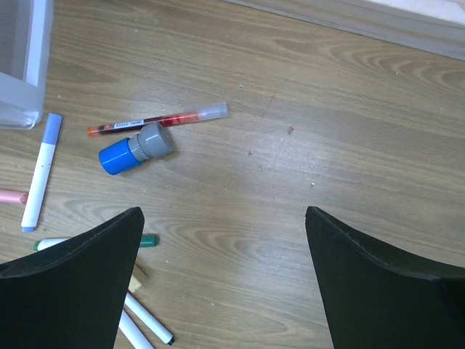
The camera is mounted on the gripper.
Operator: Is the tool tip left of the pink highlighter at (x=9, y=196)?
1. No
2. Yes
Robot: 1
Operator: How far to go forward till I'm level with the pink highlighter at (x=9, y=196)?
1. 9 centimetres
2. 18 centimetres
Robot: 1
